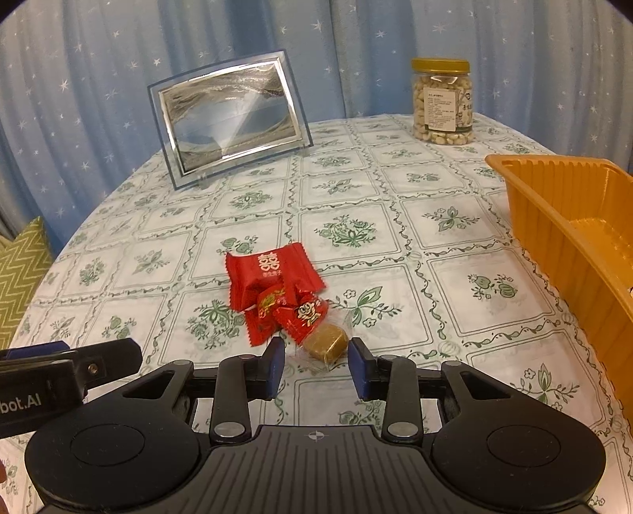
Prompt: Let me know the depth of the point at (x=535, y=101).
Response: 0.570 m

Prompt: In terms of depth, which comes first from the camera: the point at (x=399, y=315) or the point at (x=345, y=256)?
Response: the point at (x=399, y=315)

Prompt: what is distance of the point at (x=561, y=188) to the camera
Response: 0.207 m

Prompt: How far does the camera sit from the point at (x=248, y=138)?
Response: 0.398 m

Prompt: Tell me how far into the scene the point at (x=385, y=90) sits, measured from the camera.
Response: 0.604 m

